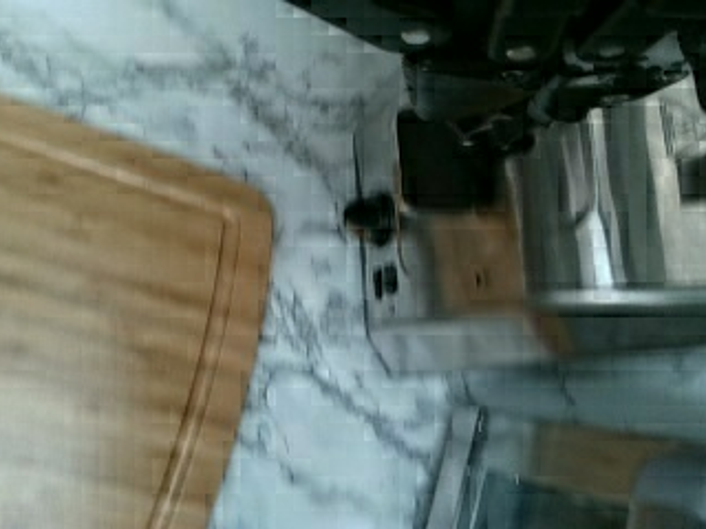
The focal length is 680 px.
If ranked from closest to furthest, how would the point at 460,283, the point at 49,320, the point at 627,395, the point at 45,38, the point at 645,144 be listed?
1. the point at 645,144
2. the point at 460,283
3. the point at 49,320
4. the point at 45,38
5. the point at 627,395

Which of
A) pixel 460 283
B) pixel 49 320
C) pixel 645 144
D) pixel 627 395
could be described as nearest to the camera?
pixel 645 144

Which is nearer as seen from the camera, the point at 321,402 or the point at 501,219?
the point at 501,219

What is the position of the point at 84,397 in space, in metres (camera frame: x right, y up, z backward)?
(-0.122, -0.061, -0.314)

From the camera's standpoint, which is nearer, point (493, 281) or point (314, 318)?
point (493, 281)

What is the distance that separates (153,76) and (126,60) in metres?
0.015

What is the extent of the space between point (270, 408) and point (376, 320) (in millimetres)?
74

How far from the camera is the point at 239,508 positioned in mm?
344

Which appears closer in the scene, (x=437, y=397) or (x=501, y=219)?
(x=501, y=219)

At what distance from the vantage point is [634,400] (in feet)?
1.406

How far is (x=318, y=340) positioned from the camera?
0.371 metres

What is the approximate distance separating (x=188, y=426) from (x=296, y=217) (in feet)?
0.408

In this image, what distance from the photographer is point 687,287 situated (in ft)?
0.710

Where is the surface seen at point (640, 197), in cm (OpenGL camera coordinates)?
(9.3, 2.2, -21.8)

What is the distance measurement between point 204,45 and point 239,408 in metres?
0.198

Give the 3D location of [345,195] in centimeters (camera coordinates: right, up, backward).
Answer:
(-0.4, 4.0, -38.8)

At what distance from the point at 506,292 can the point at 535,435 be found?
8.9 cm

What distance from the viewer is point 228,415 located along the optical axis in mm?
333

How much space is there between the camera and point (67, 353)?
31.4 cm

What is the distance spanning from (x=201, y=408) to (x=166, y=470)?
0.103 ft

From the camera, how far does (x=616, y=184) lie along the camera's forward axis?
0.716 feet

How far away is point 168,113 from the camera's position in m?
0.364

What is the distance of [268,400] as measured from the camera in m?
0.357
